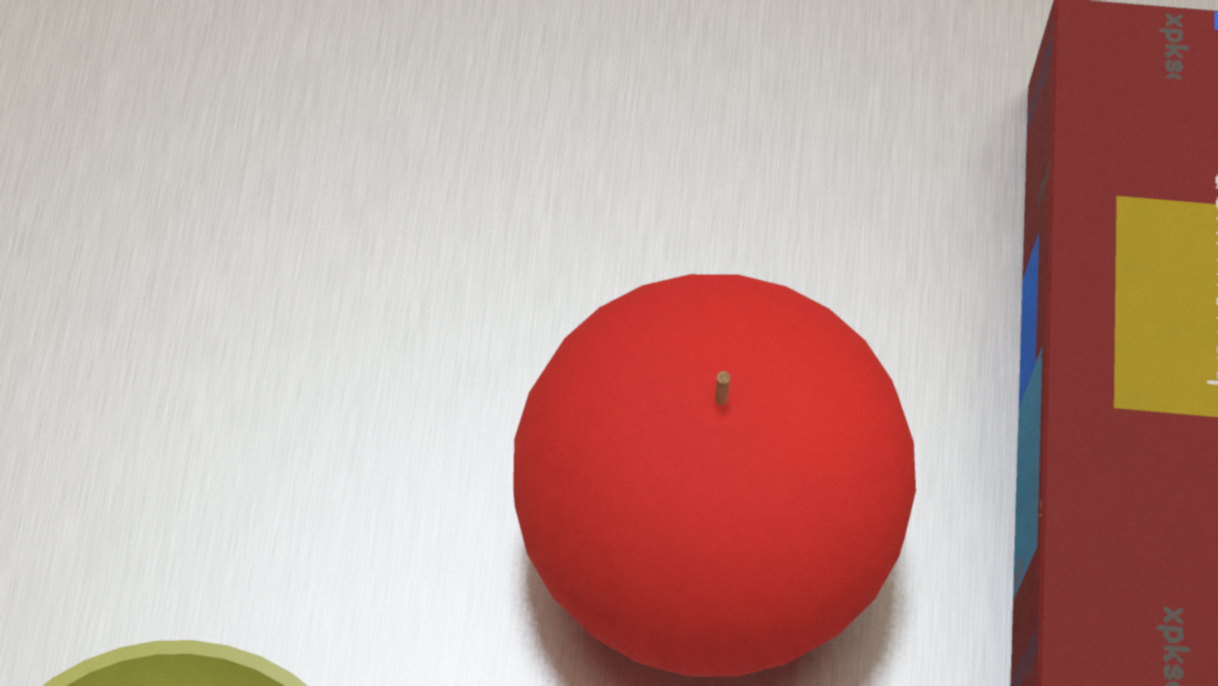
> Guess how far the surface at (701,395) is from the lens. Use m. Digits only.
0.491
> Give me the depth of the surface at (544,54). Use m. Digits only.
0.612
> For this image, determine the depth of the surface at (1082,621). Use m. Digits only.
0.509
> Which one is more distant from the lens: the surface at (1148,472) or the surface at (490,66)?
surface at (490,66)
